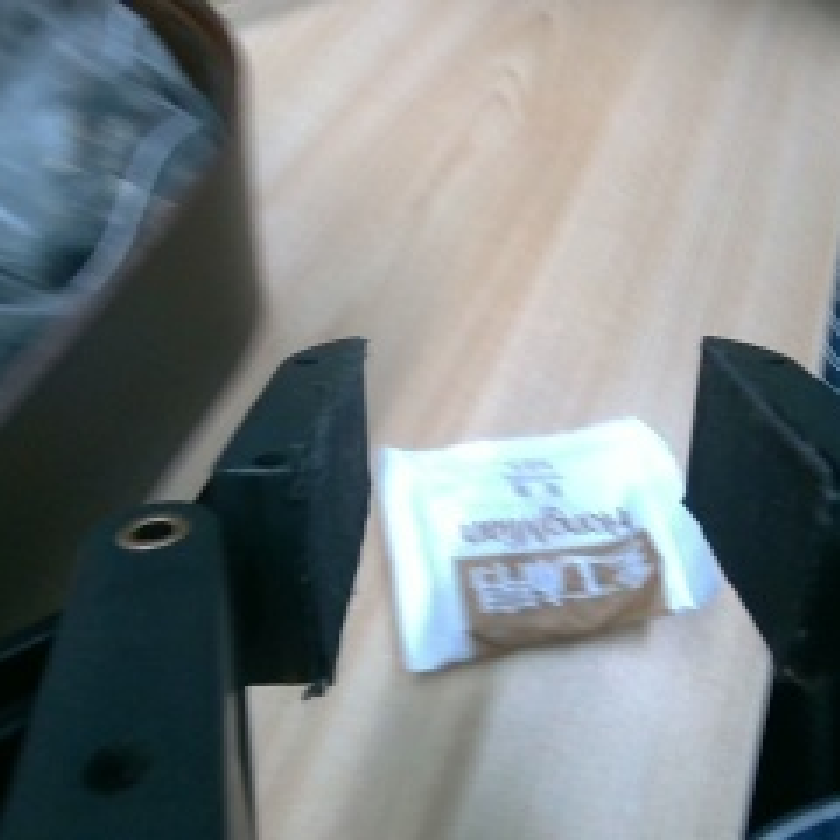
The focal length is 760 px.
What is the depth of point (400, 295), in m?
0.196
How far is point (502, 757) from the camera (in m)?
0.147
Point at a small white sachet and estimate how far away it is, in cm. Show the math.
Position in the image: (537, 540)
Endpoints: (534, 440), (565, 637)
Size in pixels = √((565 − 534)² + (637 − 440)²) = 199 px
True size ≈ 4.6 cm
Depth = focal length × true size / size in pixels = 760 × 4.6 / 199 = 17.6 cm
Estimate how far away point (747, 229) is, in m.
0.231
